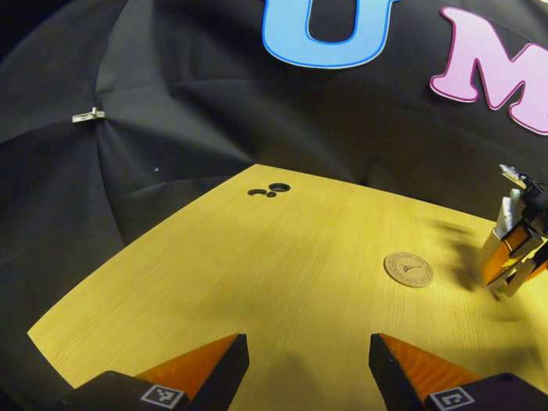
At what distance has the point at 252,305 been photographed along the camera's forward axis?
0.926ft

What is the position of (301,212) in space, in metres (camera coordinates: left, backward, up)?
(-0.055, -0.505, -0.017)

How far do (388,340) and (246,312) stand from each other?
0.19m

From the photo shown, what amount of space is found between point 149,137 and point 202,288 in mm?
530

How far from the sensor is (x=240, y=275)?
332 mm

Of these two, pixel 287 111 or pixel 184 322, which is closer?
pixel 184 322

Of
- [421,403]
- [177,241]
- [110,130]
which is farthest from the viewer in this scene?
[110,130]

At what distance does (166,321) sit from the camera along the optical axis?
0.25 m

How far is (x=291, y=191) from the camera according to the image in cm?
59.5

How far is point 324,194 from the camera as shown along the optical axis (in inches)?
23.12

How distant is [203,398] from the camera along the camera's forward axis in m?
0.07

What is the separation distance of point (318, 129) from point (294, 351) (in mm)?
556

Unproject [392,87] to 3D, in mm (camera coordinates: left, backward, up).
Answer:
(-249, -458, 311)

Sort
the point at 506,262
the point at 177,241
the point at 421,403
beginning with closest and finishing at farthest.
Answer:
the point at 421,403
the point at 506,262
the point at 177,241

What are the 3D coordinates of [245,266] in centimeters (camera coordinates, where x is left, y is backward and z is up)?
(4.3, -35.0, -9.9)

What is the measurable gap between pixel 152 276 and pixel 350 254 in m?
0.31

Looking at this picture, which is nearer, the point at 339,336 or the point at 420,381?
the point at 420,381

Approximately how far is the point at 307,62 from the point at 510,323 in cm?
69.9

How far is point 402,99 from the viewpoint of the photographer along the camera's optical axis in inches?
18.43

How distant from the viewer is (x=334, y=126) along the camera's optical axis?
1.912 feet

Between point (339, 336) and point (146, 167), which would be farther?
point (146, 167)

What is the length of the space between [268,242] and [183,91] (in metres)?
0.54

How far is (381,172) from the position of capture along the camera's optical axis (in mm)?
611
